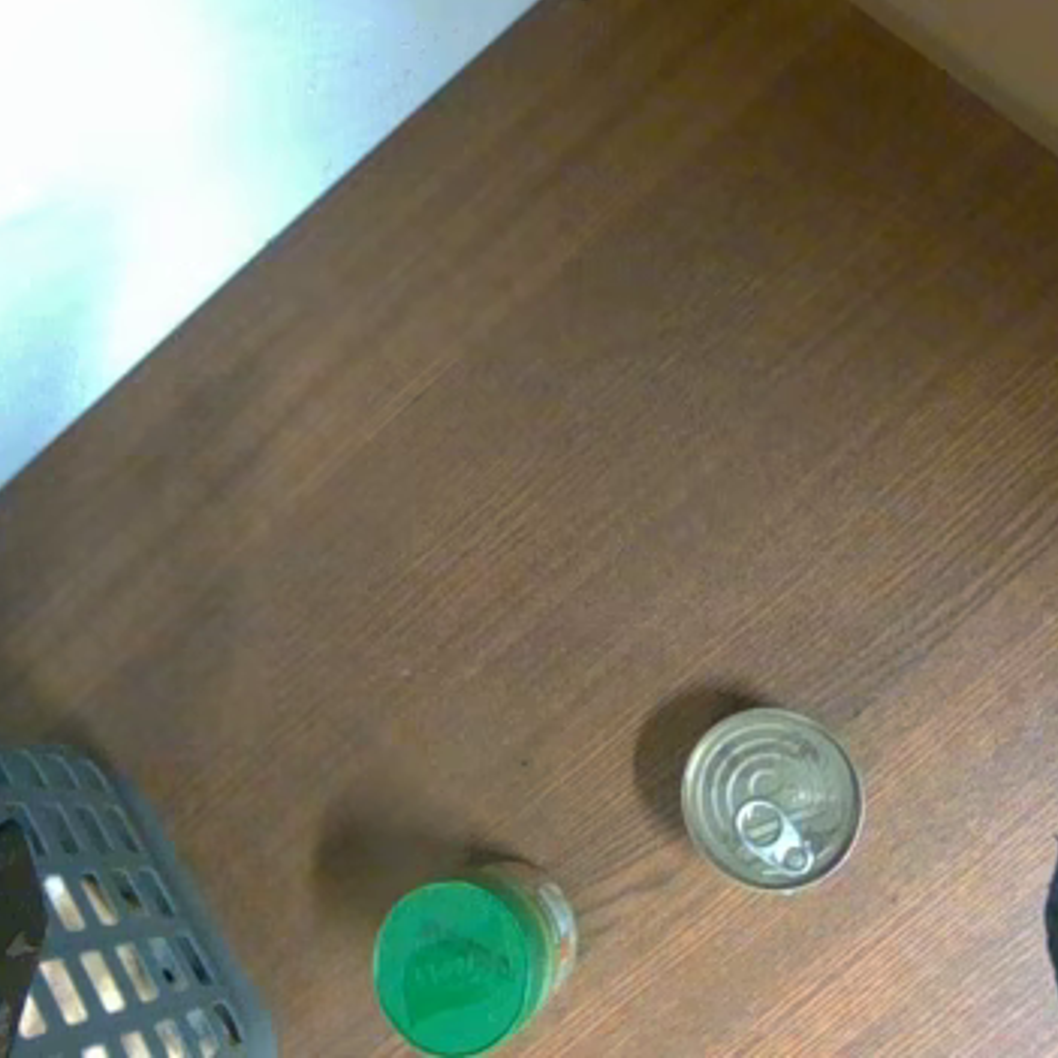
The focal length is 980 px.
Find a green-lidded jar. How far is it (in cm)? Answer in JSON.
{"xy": [477, 947], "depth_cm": 37.9}
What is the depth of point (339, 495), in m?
0.536
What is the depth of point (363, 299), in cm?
56.3
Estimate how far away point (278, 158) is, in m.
0.547
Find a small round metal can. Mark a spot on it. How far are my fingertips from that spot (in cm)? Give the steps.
Where the fingertips would meet: at (549, 871), depth ≈ 9.5 cm
Small round metal can: at (773, 785), depth ≈ 41.8 cm
Ahead = object depth − fingertip depth = 41.8 − 9.5 = 32.3 cm
Right of the fingertips ≈ 9.5 cm
Down from the fingertips ≈ 8.2 cm
Straight-line distance = √(ahead² + right² + down²) = √(32.3² + 9.5² + 8.2²) = 34.7 cm
